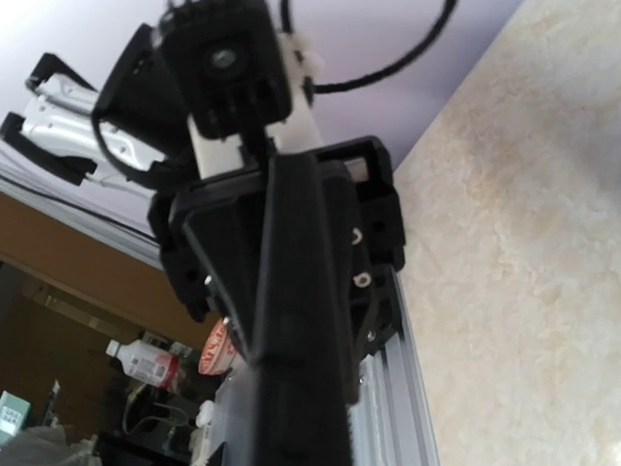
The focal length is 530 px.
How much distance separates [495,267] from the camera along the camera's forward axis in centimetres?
43.2

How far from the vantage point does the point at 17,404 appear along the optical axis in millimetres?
3351

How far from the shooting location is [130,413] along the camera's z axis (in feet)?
10.60

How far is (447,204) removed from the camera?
559mm

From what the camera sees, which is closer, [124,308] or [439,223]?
[439,223]

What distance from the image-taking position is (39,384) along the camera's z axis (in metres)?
4.43

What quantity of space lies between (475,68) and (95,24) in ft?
1.65

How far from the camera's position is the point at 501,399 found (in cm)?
35.4

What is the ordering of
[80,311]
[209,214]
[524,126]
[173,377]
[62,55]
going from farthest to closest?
[80,311] > [173,377] > [62,55] > [524,126] > [209,214]

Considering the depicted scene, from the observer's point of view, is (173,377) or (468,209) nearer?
(468,209)

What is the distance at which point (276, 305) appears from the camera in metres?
0.08

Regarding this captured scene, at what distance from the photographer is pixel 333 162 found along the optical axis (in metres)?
0.20

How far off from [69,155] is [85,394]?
4835 mm

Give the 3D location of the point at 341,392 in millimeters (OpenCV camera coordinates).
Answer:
(4, 19, 63)

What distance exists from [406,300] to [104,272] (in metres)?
1.44

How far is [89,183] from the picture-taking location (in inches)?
30.77

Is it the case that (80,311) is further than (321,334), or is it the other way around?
(80,311)

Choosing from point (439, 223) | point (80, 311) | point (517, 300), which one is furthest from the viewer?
point (80, 311)

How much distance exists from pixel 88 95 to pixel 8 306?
17.526ft

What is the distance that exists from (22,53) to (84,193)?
23.3cm

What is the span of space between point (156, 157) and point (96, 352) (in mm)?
5196

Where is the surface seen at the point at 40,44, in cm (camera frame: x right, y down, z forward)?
(-37.7, -26.4, 66.8)

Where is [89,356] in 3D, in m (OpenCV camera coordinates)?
(-2.169, 1.215, 4.915)
